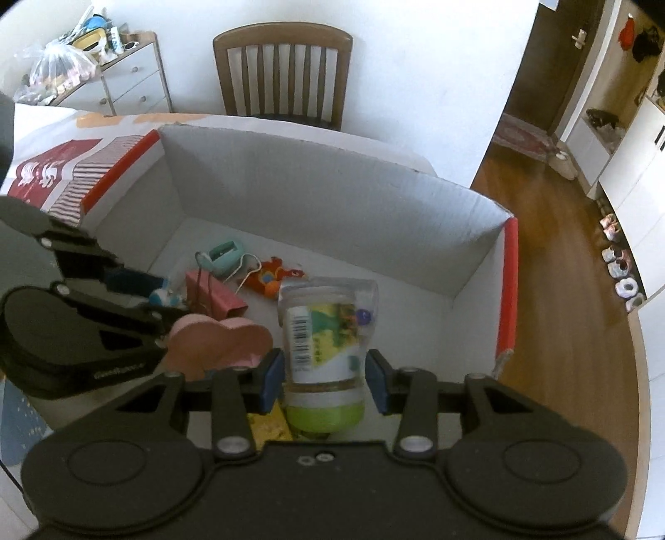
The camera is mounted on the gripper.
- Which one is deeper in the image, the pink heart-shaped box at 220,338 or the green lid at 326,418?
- Probably the pink heart-shaped box.
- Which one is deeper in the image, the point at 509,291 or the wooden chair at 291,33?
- Probably the wooden chair at 291,33.
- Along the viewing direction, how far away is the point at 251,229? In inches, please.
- About 10.8 inches.
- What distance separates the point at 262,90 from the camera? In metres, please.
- That's 0.928 metres.
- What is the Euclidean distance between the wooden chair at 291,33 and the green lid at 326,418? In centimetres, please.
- Around 104.0 centimetres.
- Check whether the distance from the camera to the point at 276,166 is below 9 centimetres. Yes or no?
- no
